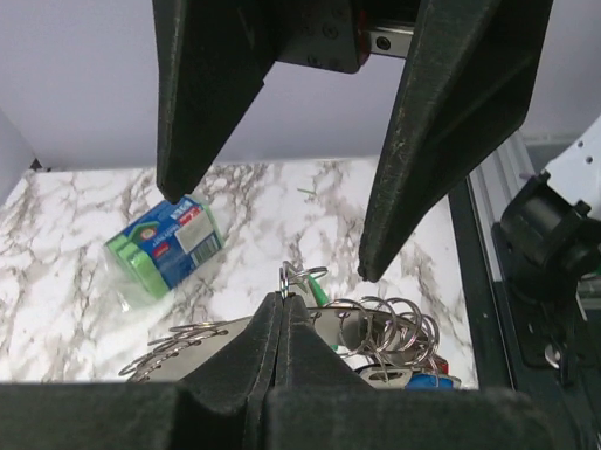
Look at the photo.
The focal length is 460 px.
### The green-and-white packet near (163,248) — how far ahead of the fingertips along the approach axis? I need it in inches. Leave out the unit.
10.5

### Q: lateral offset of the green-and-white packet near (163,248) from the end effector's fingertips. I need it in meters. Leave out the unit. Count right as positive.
-0.162

